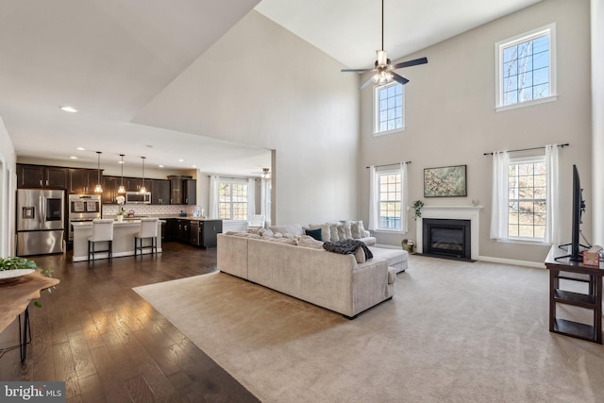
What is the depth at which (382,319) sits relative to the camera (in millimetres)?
3074

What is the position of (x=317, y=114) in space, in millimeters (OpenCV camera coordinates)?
(423, -2356, 7492)

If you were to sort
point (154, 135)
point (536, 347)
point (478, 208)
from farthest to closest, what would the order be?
point (478, 208) > point (154, 135) > point (536, 347)

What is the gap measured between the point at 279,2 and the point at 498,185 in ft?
20.1

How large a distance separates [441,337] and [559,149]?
5127mm

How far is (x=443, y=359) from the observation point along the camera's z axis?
2.28 metres

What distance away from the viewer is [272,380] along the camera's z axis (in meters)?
2.00

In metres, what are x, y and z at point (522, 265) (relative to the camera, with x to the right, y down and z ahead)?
(4.60, 1.34, 5.76)

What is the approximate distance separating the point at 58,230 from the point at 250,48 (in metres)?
6.93

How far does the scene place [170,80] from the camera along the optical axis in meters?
2.54

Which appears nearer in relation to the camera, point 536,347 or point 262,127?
point 536,347

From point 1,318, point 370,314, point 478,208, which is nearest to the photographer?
point 1,318

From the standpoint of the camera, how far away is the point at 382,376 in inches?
80.7

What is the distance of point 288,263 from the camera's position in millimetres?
3771

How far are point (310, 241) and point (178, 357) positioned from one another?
2.01 meters

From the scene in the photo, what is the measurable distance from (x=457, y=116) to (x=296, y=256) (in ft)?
18.8

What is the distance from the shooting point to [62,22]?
5.58 feet

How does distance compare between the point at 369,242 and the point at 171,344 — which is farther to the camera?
the point at 369,242

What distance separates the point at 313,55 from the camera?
7.39m

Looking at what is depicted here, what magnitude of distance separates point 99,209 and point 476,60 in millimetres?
11011

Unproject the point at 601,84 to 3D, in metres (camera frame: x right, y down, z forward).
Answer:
(4.31, -1.68, 3.97)

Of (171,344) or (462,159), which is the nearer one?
(171,344)

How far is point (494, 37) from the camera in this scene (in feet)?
20.7
